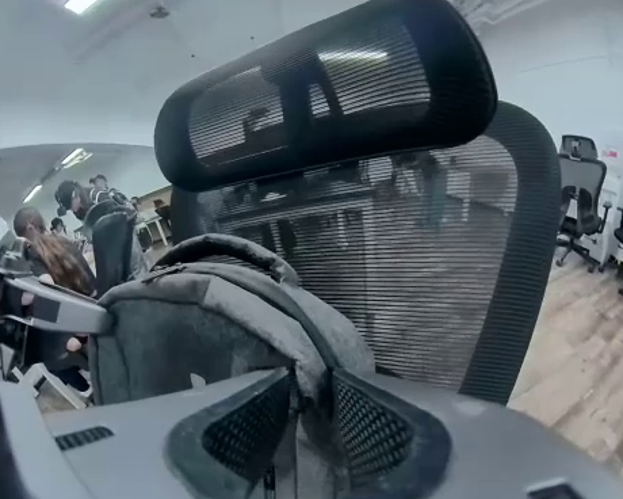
<question>I want to know how far the spot at pixel <310, 96> is from the camera. Report lengths in millimeters. No need to be exact.</question>
<answer>186</answer>
<question>the spot at pixel <217, 102> vs the spot at pixel <451, 163>, which is further away</question>
<answer>spot at pixel <217, 102></answer>
<question>nearer the camera? the spot at pixel <373, 246> or the spot at pixel <305, 378></question>
<answer>spot at pixel <305, 378></answer>
<question>Length of the straight line joining the spot at pixel <207, 178> and the spot at pixel <310, 96> in millimeters? No need to be exact.</question>
<answer>160</answer>
<question>What depth does the camera see the spot at pixel <207, 178> at in millimeters? No need to be exact.</question>
<answer>249</answer>
<question>Depth estimate for the spot at pixel <421, 373>, please. Report lengths in millimeters. No need to be exact.</question>
<answer>191</answer>
<question>Please compute the straight-line distance between the spot at pixel <421, 373> and the spot at pixel <451, 163>. Report lengths in millimeters. No need to be exact.</question>
<answer>226</answer>
<question>Not the pixel distance, the real one: how far is the spot at pixel <217, 102> from the spot at pixel <305, 378> in millimeters? No need to be exact.</question>
<answer>302</answer>
